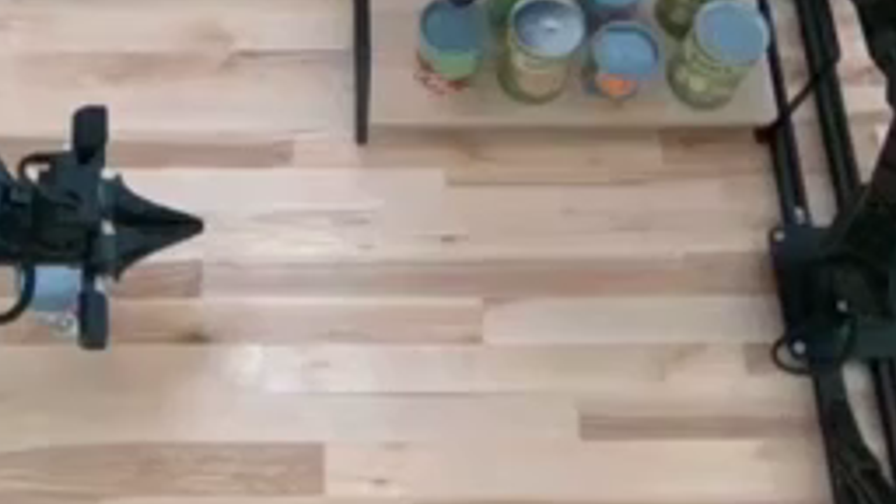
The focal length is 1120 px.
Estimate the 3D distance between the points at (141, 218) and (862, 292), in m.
0.597
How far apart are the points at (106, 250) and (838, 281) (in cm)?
60.8
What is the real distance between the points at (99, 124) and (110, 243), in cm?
9.5
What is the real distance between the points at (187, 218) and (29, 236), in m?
0.124
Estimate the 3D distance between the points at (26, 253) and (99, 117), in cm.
11.9
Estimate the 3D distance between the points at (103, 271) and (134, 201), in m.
0.059
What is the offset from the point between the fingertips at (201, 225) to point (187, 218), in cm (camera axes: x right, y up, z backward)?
-1.0, 0.6, 0.8
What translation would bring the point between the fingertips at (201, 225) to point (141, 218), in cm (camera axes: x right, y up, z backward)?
-4.6, 0.7, 1.1
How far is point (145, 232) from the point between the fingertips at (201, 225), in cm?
4.9
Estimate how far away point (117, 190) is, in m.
0.861
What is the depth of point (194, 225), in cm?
88.3
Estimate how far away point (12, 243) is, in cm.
83.1
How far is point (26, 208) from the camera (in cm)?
83.7
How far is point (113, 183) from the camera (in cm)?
87.4
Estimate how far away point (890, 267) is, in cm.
89.3
